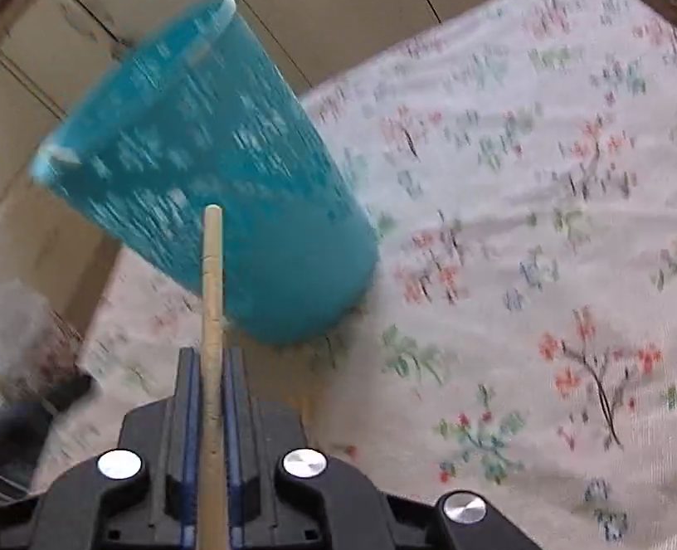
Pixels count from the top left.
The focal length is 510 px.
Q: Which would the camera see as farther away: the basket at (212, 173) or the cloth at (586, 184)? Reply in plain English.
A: Of the basket at (212, 173) and the cloth at (586, 184), the one farther from the camera is the cloth.
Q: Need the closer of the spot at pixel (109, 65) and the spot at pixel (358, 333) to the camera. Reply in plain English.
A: Looking at the spot at pixel (109, 65) and the spot at pixel (358, 333), the camera sits closer to the spot at pixel (358, 333).
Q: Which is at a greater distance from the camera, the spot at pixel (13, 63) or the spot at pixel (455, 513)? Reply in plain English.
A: Of the spot at pixel (13, 63) and the spot at pixel (455, 513), the one with the larger depth is the spot at pixel (13, 63).
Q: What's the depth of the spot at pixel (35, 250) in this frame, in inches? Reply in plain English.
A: The range from the camera to the spot at pixel (35, 250) is 48.2 inches.
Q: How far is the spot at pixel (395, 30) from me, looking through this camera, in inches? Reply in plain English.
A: The distance from the camera to the spot at pixel (395, 30) is 41.8 inches.
